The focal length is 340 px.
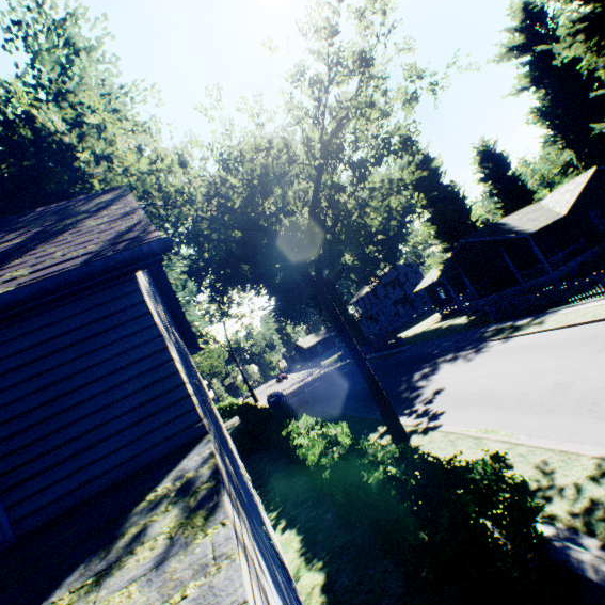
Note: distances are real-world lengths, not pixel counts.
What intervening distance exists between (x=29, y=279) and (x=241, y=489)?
396cm

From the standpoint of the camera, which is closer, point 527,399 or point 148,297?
point 148,297

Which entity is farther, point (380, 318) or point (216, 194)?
point (380, 318)

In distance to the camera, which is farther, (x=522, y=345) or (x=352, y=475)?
(x=522, y=345)

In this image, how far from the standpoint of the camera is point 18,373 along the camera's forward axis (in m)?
3.89

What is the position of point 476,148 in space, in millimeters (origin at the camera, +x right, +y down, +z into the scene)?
(22509, -19835, 43945)

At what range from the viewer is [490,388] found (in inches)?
525

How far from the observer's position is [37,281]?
155 inches

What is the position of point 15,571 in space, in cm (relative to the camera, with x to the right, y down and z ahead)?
(-245, 230, 294)

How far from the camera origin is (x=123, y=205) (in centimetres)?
712

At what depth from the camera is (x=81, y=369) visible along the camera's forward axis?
4041mm

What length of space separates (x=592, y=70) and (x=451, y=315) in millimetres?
26455

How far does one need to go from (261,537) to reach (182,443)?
170cm

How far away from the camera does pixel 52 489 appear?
3700 mm

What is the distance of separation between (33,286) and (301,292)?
46711 millimetres

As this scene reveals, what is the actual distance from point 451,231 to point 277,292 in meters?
23.6

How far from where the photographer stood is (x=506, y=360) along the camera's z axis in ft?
51.1

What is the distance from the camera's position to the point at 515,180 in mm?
42824

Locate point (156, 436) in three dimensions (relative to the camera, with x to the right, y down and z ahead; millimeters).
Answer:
(-1724, 1591, 4048)

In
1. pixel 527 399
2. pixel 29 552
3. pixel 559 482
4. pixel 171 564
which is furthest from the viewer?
pixel 527 399

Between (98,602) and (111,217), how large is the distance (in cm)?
584

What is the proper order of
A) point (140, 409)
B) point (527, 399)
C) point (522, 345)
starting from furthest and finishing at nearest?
point (522, 345), point (527, 399), point (140, 409)

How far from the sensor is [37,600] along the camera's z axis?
2379 mm
